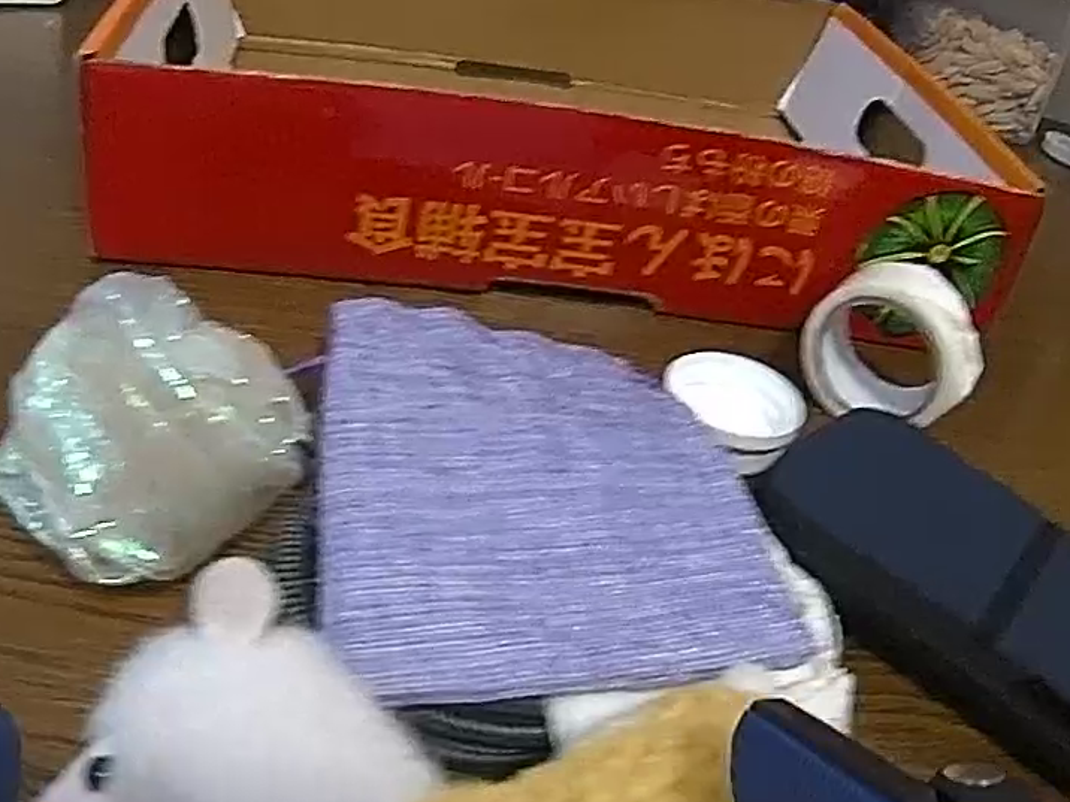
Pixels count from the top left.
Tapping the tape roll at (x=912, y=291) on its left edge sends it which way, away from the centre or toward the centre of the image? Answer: Away from the centre.
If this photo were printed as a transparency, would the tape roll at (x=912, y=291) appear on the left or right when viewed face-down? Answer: Left.
